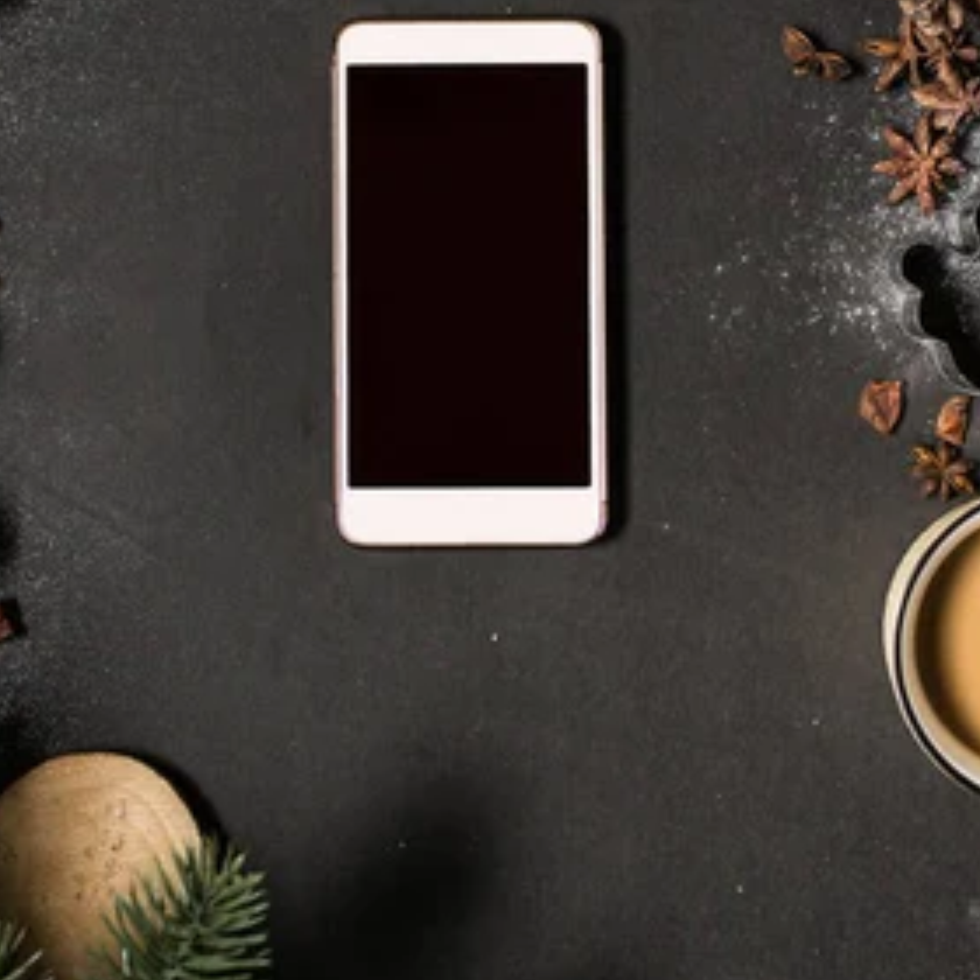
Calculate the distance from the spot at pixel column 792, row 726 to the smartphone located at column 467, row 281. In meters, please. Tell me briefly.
Looks like 0.157 m.

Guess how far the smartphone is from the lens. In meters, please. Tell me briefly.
About 0.913 m from the camera.

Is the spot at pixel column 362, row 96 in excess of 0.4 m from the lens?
yes

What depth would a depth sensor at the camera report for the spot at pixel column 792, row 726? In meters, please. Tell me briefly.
Close to 0.921 m.

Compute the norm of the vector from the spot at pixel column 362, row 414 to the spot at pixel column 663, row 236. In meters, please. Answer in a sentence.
My estimate is 0.100 m.

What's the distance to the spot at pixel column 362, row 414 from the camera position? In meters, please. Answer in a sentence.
I'd say 0.914 m.

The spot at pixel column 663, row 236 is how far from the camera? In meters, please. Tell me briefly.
Maybe 0.923 m.

